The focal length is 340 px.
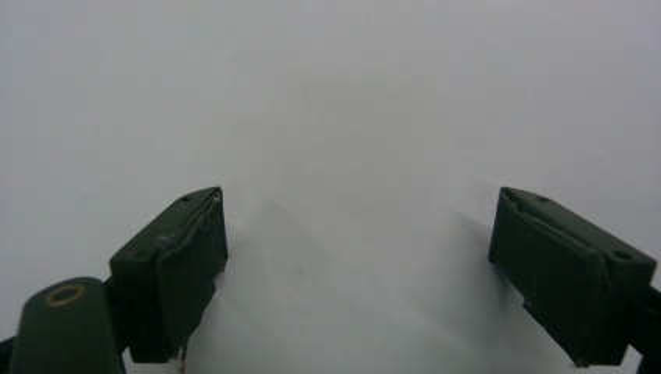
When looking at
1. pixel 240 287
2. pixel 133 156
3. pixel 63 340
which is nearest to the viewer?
pixel 63 340

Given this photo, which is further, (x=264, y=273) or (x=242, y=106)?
(x=242, y=106)

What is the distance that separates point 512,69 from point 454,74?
25 mm

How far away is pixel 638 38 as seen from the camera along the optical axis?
0.496 feet

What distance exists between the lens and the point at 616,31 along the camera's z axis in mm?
153

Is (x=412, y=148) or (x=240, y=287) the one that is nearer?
(x=240, y=287)

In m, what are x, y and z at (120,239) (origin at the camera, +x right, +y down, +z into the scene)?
(-0.064, 0.016, 0.104)

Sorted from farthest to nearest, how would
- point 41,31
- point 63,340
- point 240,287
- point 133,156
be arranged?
point 41,31, point 133,156, point 240,287, point 63,340

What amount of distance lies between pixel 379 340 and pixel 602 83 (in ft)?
0.45

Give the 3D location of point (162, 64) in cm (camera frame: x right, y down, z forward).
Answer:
(-6.9, -5.1, 14.0)

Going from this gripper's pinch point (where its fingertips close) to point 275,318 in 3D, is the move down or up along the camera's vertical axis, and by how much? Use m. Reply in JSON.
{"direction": "down", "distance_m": 0.028}

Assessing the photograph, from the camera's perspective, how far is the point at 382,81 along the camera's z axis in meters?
0.14

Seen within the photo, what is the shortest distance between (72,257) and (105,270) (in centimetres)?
1.2

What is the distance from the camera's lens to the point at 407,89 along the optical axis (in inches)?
5.26

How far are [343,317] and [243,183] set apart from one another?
53 mm

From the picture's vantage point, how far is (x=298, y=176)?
0.11m

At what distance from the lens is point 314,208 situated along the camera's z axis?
0.11 metres

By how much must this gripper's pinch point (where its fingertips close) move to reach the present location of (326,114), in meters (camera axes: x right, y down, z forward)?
(-0.010, -0.036, 0.015)

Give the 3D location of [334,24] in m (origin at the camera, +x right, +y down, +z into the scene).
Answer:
(0.002, -0.074, 0.153)

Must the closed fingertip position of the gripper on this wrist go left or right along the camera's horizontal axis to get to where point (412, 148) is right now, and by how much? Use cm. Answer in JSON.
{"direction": "right", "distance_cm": 2.0}

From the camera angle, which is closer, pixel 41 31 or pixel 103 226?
pixel 103 226

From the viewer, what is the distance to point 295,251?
10.1 cm

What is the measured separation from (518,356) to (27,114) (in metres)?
0.18

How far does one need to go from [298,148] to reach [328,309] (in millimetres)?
55

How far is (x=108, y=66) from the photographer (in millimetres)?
140

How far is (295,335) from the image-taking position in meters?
0.09

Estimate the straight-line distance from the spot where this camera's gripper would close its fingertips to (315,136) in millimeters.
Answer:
32
